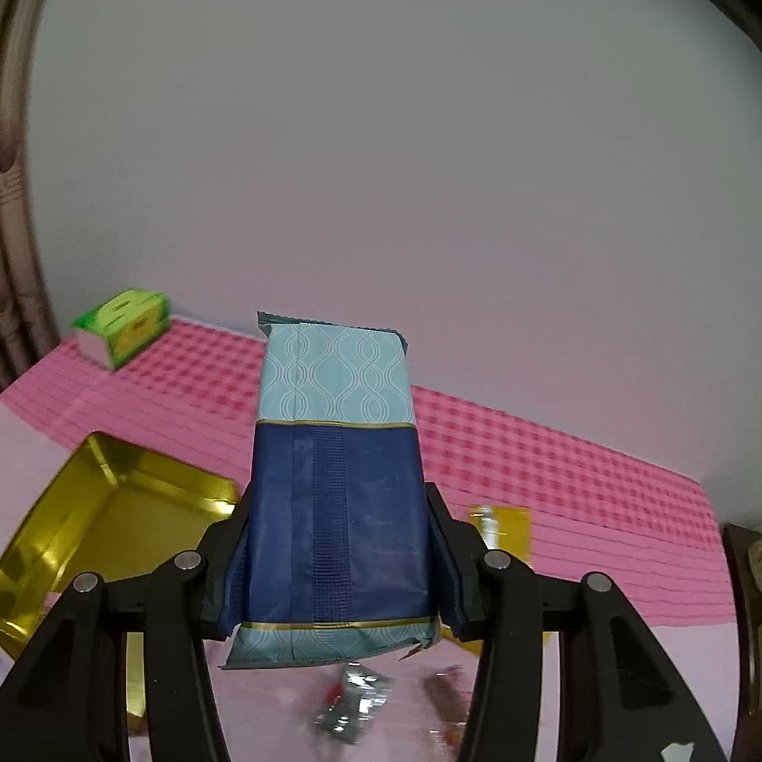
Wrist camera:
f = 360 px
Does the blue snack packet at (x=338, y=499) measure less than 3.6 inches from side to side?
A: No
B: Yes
B
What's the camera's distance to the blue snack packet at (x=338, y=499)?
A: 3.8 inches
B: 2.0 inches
A
